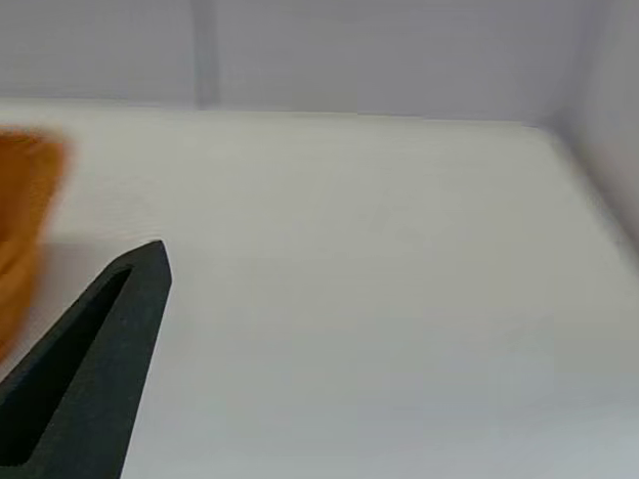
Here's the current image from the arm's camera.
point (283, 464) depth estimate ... 32.6 cm
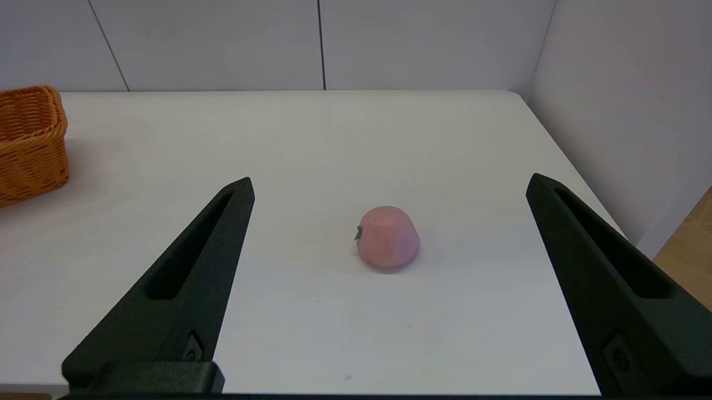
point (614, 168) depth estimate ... 43.7 cm
